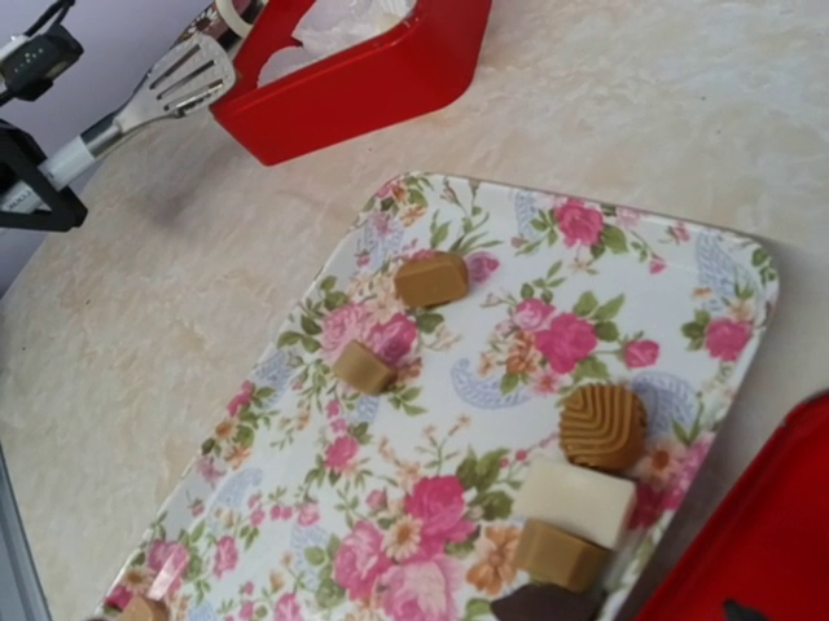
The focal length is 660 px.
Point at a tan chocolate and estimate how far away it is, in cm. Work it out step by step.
Location: (551, 555)
Edges: (519, 542), (597, 576)
Size in pixels = sqrt((597 - 519)**2 + (576 - 542)**2) = 85 px
Actual size ~ 2.6 cm
Depth = focal length * actual size / size in pixels = 660 * 2.6 / 85 = 20.2 cm
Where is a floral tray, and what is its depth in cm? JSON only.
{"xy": [332, 503], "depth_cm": 26.9}
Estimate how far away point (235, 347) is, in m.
0.38
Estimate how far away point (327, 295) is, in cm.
33.6
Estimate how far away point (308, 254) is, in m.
0.38
